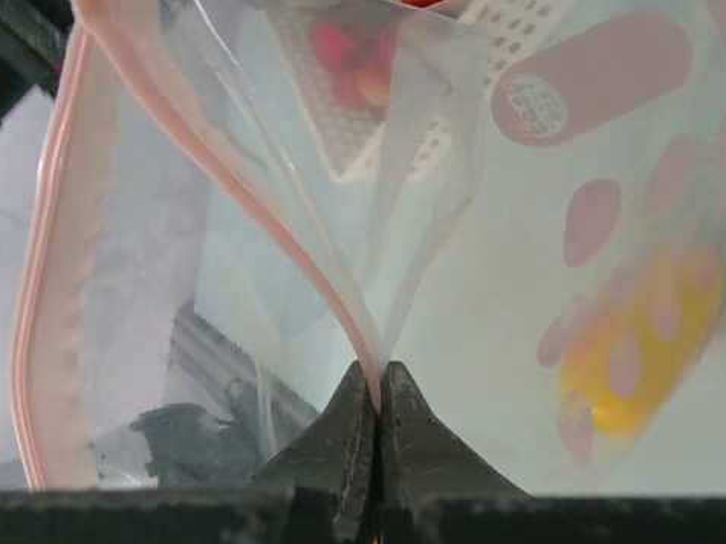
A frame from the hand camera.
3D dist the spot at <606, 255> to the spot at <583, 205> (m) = 0.033
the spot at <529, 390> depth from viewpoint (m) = 0.381
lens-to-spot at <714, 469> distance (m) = 0.338
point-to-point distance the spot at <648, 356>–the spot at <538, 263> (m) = 0.081
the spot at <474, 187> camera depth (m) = 0.390
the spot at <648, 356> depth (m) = 0.344
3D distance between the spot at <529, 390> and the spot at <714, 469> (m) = 0.105
